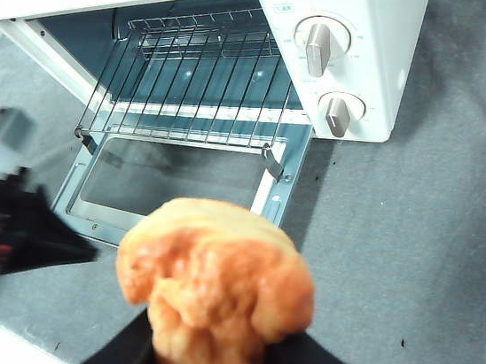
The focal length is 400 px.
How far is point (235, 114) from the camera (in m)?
0.414
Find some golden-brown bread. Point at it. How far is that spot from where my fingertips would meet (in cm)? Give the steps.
Where the fingertips would meet: at (212, 301), depth ≈ 12.3 cm
Golden-brown bread: at (224, 282), depth ≈ 7.8 cm
Ahead = object depth - fingertip depth = 7.8 - 12.3 = -4.5 cm
Right of the fingertips ≈ 0.2 cm
Down from the fingertips ≈ -1.5 cm
Straight-line distance = √(ahead² + right² + down²) = √((-4.5)² + 0.2² + (-1.5)²) = 4.7 cm
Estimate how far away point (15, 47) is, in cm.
79.8
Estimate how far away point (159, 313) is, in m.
0.083
